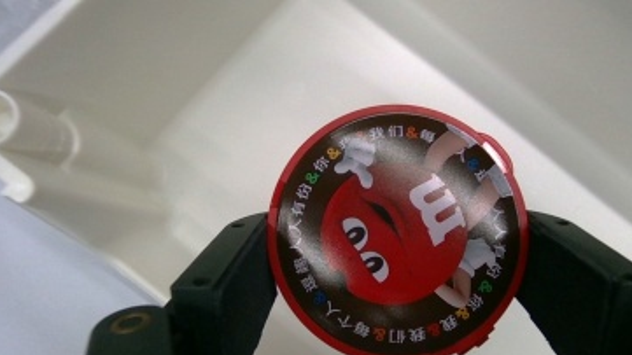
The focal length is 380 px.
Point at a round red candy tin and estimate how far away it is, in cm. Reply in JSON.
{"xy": [398, 235], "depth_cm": 8.9}
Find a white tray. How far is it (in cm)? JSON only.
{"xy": [163, 98], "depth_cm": 17.6}
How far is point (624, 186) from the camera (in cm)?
21.6
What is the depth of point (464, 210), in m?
0.088
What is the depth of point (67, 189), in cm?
12.1
